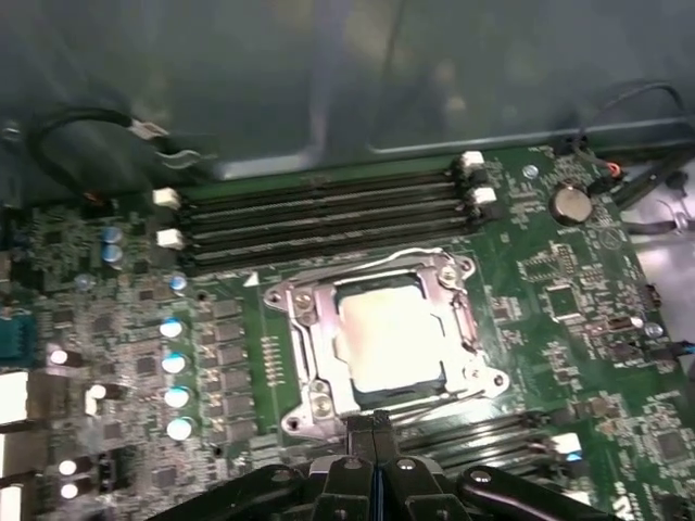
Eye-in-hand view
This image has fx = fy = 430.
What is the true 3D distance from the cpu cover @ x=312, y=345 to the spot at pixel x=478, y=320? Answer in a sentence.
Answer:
The 3D distance between the cpu cover @ x=312, y=345 and the spot at pixel x=478, y=320 comes to 80 mm.
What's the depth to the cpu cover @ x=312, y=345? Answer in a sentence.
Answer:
From the lens, the cpu cover @ x=312, y=345 is about 188 mm away.
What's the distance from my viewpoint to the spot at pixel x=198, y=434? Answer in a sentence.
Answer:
The spot at pixel x=198, y=434 appears at a camera distance of 177 mm.
